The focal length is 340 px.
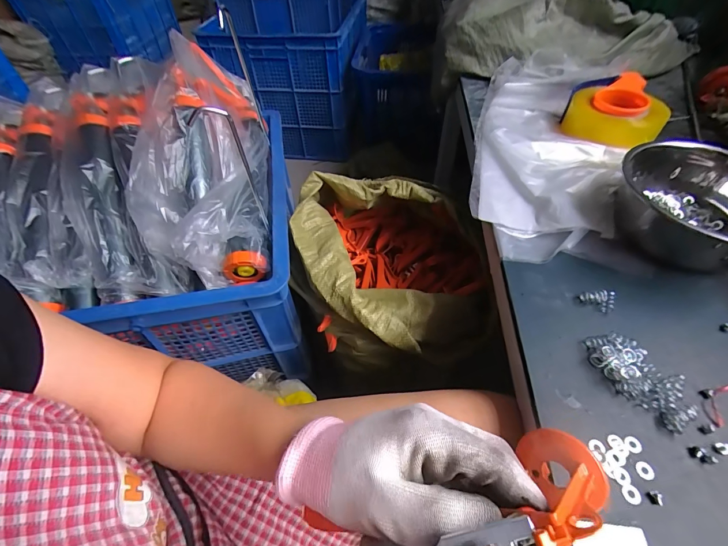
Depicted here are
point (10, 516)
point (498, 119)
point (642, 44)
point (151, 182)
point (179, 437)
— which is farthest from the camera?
point (642, 44)

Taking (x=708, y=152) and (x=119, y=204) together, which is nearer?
(x=708, y=152)

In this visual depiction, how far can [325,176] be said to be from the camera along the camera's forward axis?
0.60 meters

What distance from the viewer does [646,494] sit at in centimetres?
26.5

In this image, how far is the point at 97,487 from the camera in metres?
0.20

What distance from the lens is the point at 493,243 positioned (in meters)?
0.45

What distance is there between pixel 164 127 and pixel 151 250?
20.2cm

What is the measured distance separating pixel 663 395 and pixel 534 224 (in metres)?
0.23

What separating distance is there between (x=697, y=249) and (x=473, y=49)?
56.3 centimetres

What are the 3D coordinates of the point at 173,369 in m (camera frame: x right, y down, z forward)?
(-0.180, 0.091, 0.321)

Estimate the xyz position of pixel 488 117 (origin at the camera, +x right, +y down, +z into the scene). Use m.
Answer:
(0.224, -0.280, 0.612)

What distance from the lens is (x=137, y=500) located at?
0.751 feet

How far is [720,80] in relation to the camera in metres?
0.60

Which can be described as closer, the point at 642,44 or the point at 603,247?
the point at 603,247

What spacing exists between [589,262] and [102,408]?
0.50 metres

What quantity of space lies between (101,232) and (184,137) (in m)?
0.20

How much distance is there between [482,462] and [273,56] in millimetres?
1436

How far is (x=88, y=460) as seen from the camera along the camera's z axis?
208 mm

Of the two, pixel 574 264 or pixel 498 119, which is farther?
pixel 498 119

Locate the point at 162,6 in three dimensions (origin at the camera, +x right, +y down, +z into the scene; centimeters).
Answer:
(-116.2, -154.3, 196.8)

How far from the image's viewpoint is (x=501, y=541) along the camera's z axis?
13.9 cm

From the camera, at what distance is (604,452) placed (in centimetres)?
28.2

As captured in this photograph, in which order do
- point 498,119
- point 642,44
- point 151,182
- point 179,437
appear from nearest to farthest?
point 179,437, point 151,182, point 498,119, point 642,44
